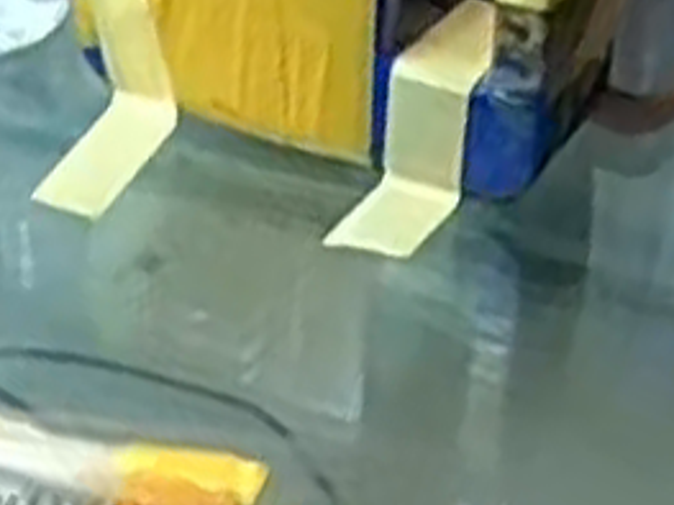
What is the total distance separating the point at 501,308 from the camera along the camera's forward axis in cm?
43.8

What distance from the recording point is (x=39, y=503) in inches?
12.47

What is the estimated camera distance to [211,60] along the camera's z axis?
0.437m

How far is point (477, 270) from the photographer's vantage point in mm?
433

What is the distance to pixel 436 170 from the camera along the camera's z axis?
423 mm

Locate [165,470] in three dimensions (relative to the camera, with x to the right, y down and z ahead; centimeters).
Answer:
(-3.2, 4.0, 32.6)

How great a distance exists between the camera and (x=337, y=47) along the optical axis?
1.373 ft

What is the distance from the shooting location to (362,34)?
415mm

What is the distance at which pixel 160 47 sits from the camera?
1.455 feet

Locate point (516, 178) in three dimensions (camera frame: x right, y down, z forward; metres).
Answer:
(0.042, -0.018, 0.416)

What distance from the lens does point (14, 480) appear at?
1.057 feet

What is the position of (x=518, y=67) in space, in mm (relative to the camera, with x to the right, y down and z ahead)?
(41, -42, 398)
